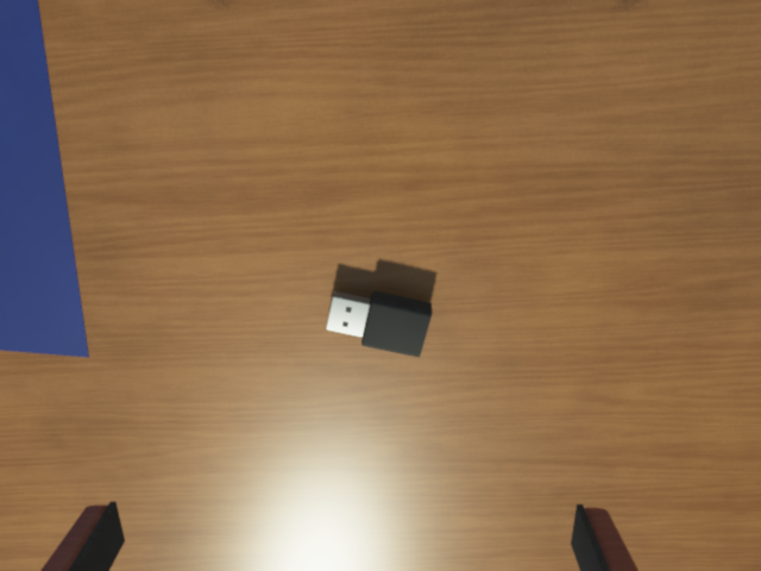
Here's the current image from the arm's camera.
- the plug at (382, 320) depth along approach from the jaw tips (cm): 7.0
- hand lateral shift for point (753, 538) (cm): right by 14.9
- lateral move to align with the plug at (382, 320) (cm): right by 0.7
- horizontal and vertical gripper correction for point (262, 205) (cm): left by 3.0 and up by 4.8
- point (39, 358) lateral offset relative to the gripper (cm): left by 11.2
- Tool tip up/down in camera frame to the plug at (382, 320): up
